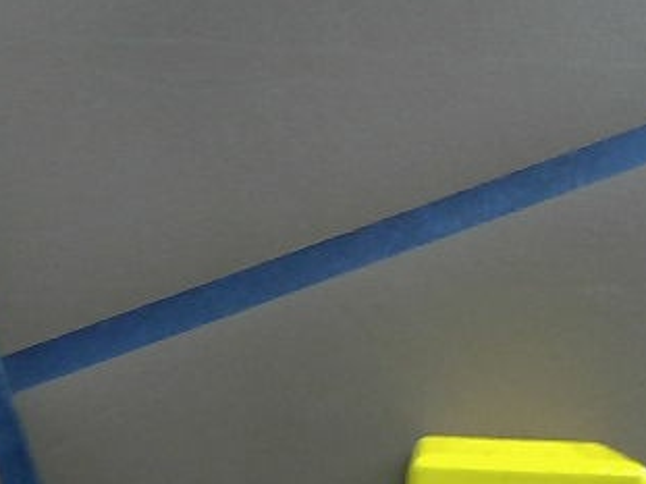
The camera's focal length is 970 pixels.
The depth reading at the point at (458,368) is 10 inches.
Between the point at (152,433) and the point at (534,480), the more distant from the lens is the point at (152,433).
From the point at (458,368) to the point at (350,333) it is 1 inch.
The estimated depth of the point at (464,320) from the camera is 10 inches.
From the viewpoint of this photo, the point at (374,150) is 10 inches away.
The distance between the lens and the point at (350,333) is 10 inches.
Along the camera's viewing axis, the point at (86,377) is 10 inches out.
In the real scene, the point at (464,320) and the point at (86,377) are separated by 4 inches, point to point.
